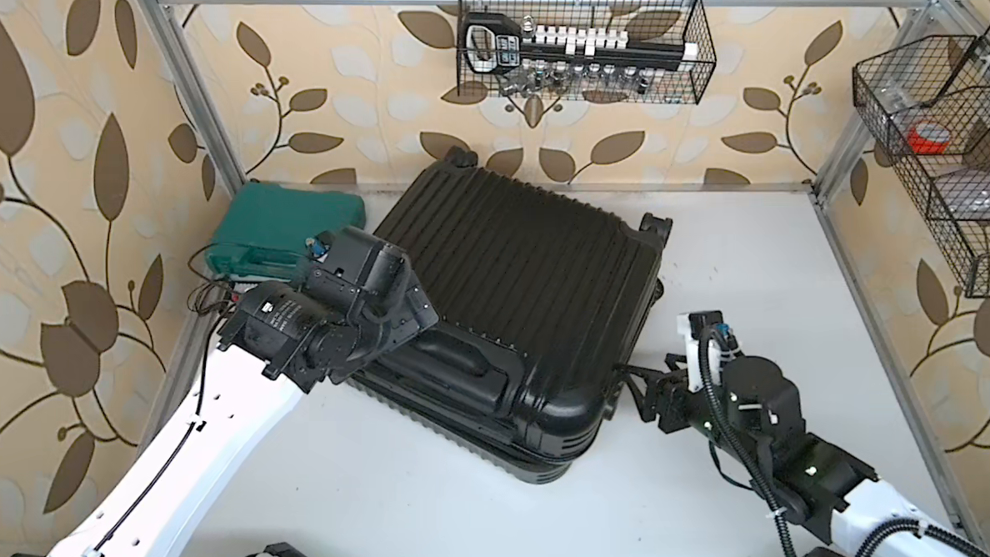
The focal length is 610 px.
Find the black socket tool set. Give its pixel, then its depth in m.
(522, 59), 0.886 m
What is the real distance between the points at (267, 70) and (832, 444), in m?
1.008
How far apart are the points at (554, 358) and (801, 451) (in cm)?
28.0
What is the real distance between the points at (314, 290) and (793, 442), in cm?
49.4
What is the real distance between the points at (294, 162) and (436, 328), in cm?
70.7
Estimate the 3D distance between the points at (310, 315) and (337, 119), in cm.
75.3
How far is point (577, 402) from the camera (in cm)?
72.9
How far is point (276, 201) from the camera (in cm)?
117.6
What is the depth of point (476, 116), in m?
1.141
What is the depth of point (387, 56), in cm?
104.0
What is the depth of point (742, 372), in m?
0.629
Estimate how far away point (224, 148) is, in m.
1.179
